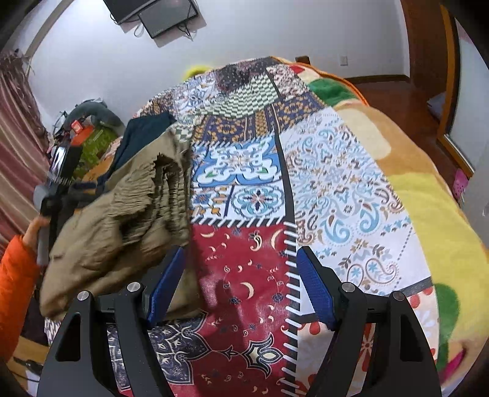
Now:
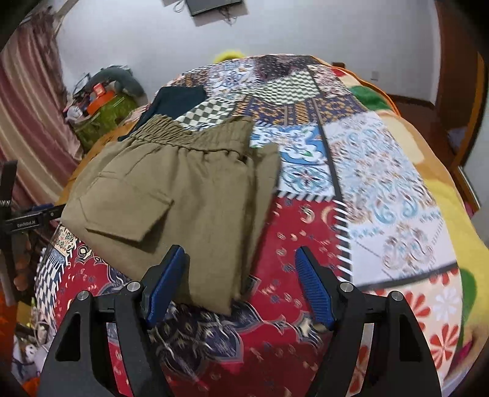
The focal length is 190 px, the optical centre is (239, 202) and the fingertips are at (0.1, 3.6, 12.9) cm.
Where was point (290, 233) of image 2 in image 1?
[237, 265]
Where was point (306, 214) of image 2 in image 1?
[255, 241]
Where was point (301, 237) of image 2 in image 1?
[248, 268]
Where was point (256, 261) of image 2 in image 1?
[205, 296]
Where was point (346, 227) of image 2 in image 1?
[295, 252]
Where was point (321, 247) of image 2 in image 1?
[269, 277]
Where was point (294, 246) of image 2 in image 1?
[241, 278]
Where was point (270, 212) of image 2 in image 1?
[219, 244]
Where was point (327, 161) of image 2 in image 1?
[282, 175]
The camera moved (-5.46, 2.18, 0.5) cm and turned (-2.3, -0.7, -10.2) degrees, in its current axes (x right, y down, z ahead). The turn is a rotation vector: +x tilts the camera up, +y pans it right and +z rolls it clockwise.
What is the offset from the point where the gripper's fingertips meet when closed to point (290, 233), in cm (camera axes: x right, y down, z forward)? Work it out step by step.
Match in image 1: (237, 265)
Lens distortion: small
With the camera's turn undone = (237, 265) rotated by (2.3, 0.7, 10.2) degrees = (229, 256)
Disparity in x = 229 - 290 = -61 px
Pixels from centre = 229 - 239 = -10 px
Depth = (focal length · move right - pixels from centre · move ahead) / disparity = (190 · (-5.46) - (-10) · 0.5) / (-61) = (-1037.4 - (-5)) / (-61) = -1032.4 / (-61) = 16.9 cm
Right of the camera ≈ 4.7 cm
Down from the camera ≈ 2.9 cm
Offset = (right, down, depth) - fingertips = (4.7, 2.9, 16.9) - (0.1, 3.6, 12.9) = (4.6, -0.7, 4.0) cm
Between the fingers? no
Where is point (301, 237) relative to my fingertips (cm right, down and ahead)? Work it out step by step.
Match in image 1: (248, 268)
Lens distortion: small
With the camera's turn undone = (248, 268) rotated by (2.3, 0.7, 10.2) degrees = (239, 260)
Disparity in x = 239 - 301 = -62 px
Pixels from centre = 239 - 239 = 0 px
Depth = (focal length · move right - pixels from centre · move ahead) / disparity = (190 · (-5.46) - 0 · 0.5) / (-62) = (-1037.4 - 0) / (-62) = -1037.4 / (-62) = 16.7 cm
Right of the camera ≈ 5.8 cm
Down from the camera ≈ 3.3 cm
Offset = (right, down, depth) - fingertips = (5.8, 3.3, 16.7) - (0.1, 3.6, 12.9) = (5.7, -0.3, 3.8) cm
Between the fingers? no
